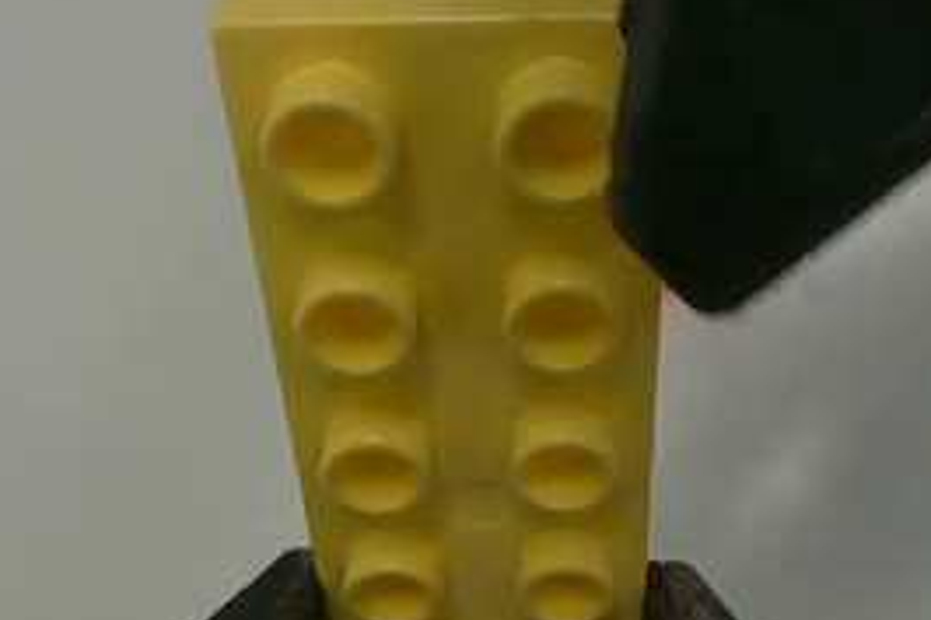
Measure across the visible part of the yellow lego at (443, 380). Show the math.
Actual size ≈ 3.1 cm
Opposite edges: (283, 402), (654, 353)
Apparent size = √((654 - 283)² + (402 - 353)²) = 374 px
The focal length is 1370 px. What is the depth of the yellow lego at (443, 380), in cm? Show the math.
Depth = focal length · actual size / apparent size = 1370 · 3.1 / 374 = 11.4 cm
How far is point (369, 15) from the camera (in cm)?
9.4
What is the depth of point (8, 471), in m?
0.385
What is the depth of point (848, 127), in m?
0.077
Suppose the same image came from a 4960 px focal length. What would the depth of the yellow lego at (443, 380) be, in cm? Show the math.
Depth = focal length · actual size / apparent size = 4960 · 3.1 / 374 = 41.1 cm
